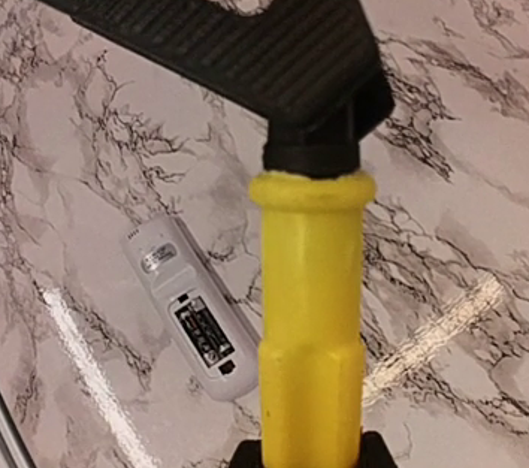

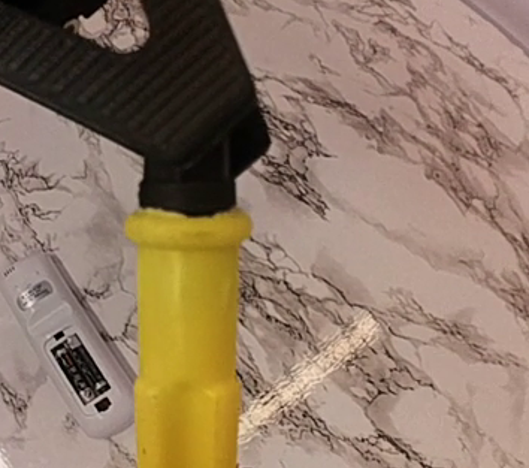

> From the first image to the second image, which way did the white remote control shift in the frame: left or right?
left
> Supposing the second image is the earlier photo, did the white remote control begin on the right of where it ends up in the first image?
no
